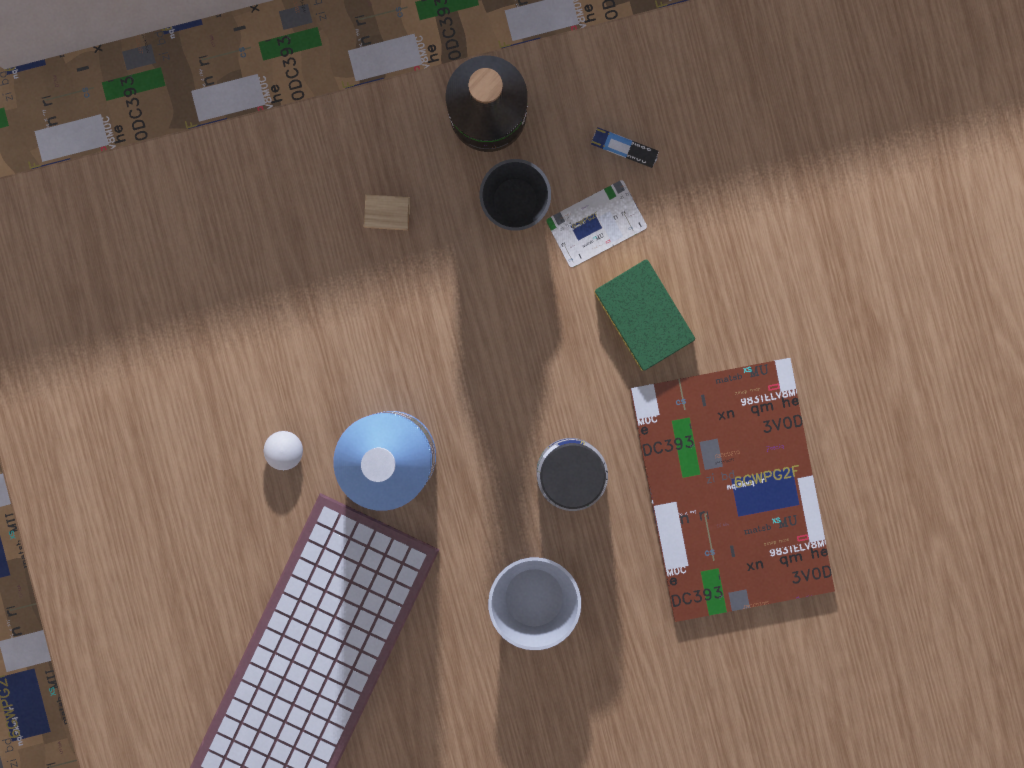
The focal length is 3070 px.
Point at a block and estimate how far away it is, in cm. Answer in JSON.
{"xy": [386, 212], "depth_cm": 300.8}
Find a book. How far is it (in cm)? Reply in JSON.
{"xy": [732, 489], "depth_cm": 301.3}
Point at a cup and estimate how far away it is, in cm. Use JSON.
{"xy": [534, 603], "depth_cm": 302.3}
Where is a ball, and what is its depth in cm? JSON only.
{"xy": [283, 450], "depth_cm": 298.8}
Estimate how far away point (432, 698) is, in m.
3.027
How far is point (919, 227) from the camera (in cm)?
302.5
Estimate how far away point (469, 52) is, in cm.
384.6
